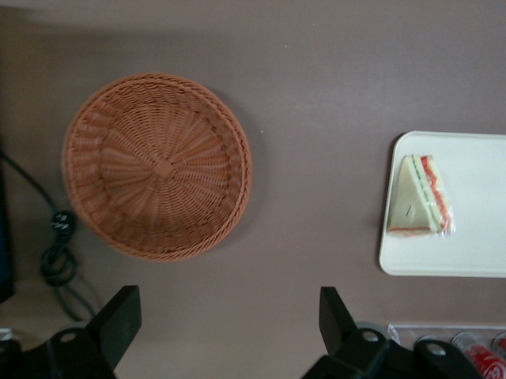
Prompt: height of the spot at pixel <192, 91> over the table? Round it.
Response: 6 cm

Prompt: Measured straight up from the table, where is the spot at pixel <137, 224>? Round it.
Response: 2 cm

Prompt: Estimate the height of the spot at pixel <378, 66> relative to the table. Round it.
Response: 0 cm

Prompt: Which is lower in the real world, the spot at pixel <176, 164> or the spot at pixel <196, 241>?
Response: the spot at pixel <176, 164>

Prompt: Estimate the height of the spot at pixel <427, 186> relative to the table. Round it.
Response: 4 cm

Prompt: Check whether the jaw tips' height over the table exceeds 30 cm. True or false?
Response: true

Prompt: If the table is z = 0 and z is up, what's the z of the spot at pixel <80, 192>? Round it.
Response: 5 cm

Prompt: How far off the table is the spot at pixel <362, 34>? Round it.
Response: 0 cm

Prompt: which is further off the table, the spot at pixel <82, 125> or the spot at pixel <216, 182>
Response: the spot at pixel <82, 125>

